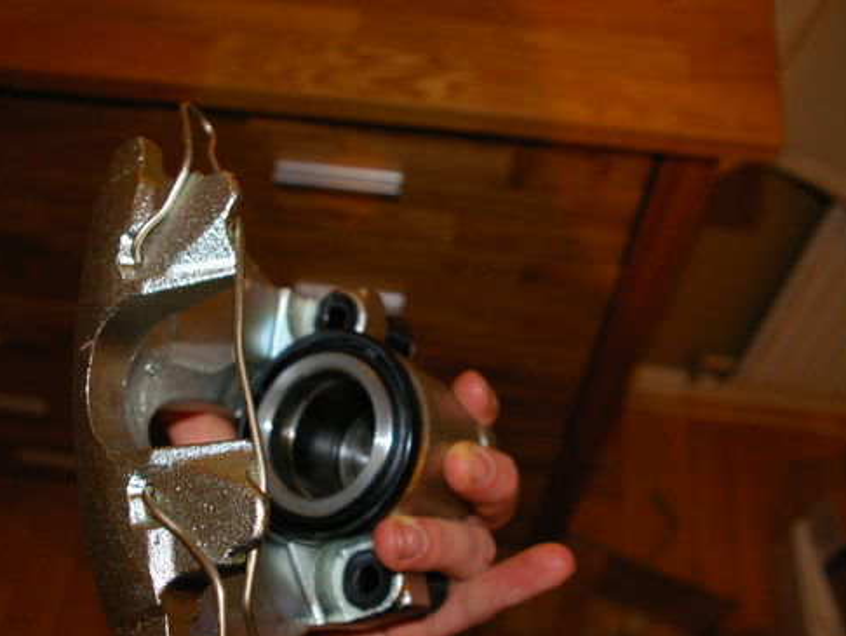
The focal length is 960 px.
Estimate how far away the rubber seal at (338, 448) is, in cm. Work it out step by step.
Edges: (336, 331), (336, 537)
Physical span: about 6.5 cm
Apparent span = 537 - 331 = 206 px
Depth = focal length * physical span / apparent span = 960 * 6.5 / 206 = 30.3 cm
